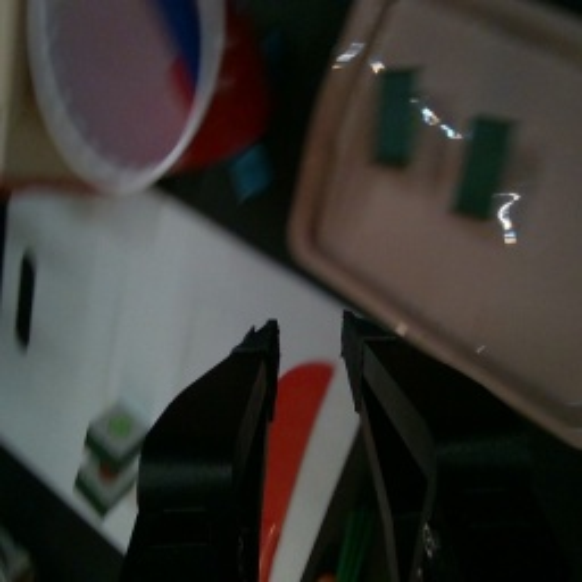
### I need the actual distance from the pink tray seen at (364, 251) to pixel (560, 73), not the on-screen one.
1) 13.1 cm
2) 7.1 cm
1)

### Do you think pixel (19, 467) or the pink tray seen at (364, 251) is closer to the camera?
1) the pink tray seen at (364, 251)
2) pixel (19, 467)
1)

### Pixel (476, 219) and pixel (185, 183): how much farther off is the second one?
1) 4.7 cm
2) 7.4 cm
2)

### whats closer to the camera pixel (560, 73) or pixel (255, 253)
1) pixel (255, 253)
2) pixel (560, 73)
2)

### Estimate the true distance between pixel (464, 344) and pixel (185, 183).
1) 5.9 cm
2) 11.6 cm
3) 22.9 cm
3)

